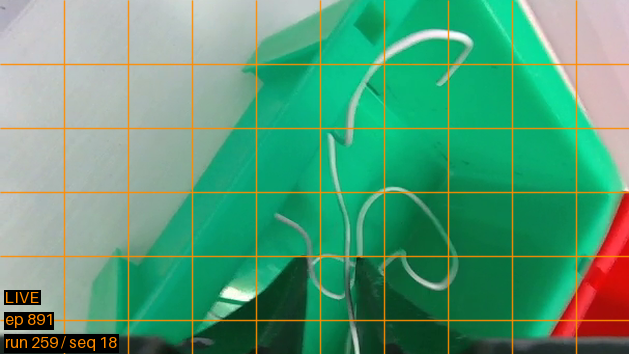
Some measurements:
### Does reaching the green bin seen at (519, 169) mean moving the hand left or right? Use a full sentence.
The green bin seen at (519, 169) is positioned to the gripper's right.

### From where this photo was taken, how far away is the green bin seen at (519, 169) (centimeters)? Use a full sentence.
The green bin seen at (519, 169) is at a depth of 16.4 cm.

